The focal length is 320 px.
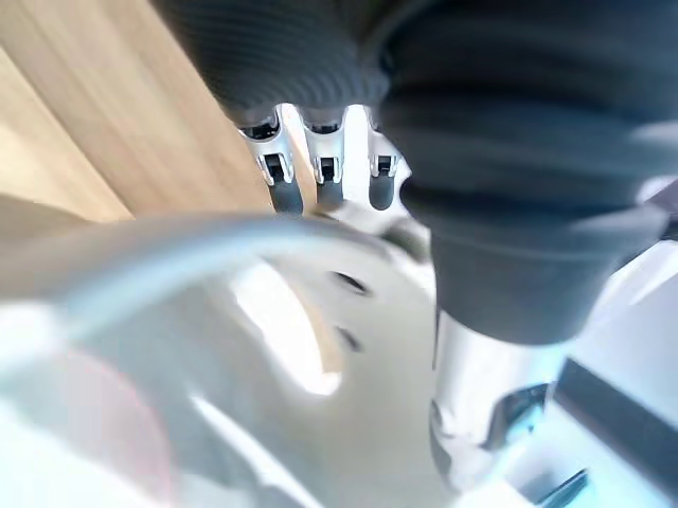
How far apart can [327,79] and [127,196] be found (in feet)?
0.422

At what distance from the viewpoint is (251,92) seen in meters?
0.073

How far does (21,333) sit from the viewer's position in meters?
0.067

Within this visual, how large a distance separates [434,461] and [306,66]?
91 mm

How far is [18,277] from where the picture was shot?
69mm

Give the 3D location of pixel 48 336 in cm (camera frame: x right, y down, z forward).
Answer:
(-6.7, 1.6, 7.2)

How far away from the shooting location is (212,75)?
2.80 inches

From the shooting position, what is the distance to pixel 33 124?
0.128 metres

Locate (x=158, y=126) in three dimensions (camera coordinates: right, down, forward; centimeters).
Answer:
(-8.0, -5.8, 13.6)

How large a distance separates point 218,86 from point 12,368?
12.4 centimetres

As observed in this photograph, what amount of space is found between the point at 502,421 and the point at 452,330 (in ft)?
0.067

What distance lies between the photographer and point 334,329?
0.182m

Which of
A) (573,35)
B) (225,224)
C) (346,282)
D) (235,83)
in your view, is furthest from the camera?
(346,282)

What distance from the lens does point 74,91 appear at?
0.126 metres

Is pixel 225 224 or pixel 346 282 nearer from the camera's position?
pixel 225 224

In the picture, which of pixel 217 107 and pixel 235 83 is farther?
pixel 217 107

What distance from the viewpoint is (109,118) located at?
0.132 meters

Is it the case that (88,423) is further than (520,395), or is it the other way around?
(88,423)

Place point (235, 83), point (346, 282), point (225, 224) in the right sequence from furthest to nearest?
point (346, 282)
point (225, 224)
point (235, 83)

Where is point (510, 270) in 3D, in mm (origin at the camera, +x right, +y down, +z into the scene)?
(26, 1, 52)

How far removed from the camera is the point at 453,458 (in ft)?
0.234

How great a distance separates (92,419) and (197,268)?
0.305ft

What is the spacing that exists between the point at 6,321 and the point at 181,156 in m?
0.099
